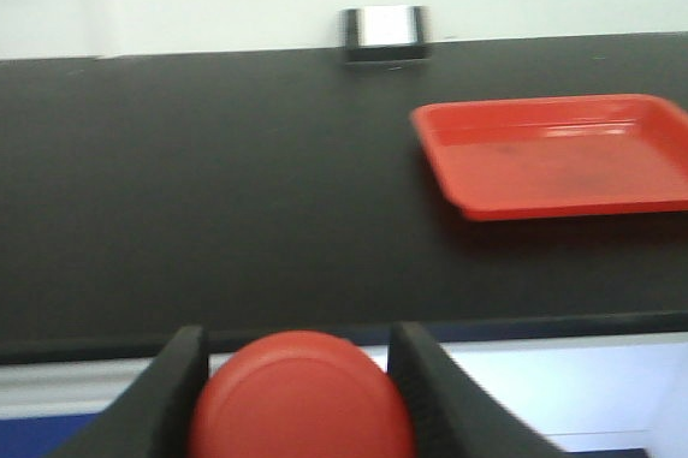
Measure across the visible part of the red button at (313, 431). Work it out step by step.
Real size ≈ 3.7 cm
Opposite edges: (190, 431), (411, 431)
Apparent size = 411 − 190 = 221 px
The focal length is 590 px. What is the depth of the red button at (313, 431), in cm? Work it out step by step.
Distance from the camera = focal length × real size ÷ apparent size = 590 × 3.7 ÷ 221 = 9.9 cm
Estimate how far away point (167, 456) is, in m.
0.084
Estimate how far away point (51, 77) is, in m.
1.048
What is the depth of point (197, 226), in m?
0.636
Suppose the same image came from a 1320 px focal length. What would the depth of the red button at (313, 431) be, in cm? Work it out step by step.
Distance from the camera = focal length × real size ÷ apparent size = 1320 × 3.7 ÷ 221 = 22.1 cm
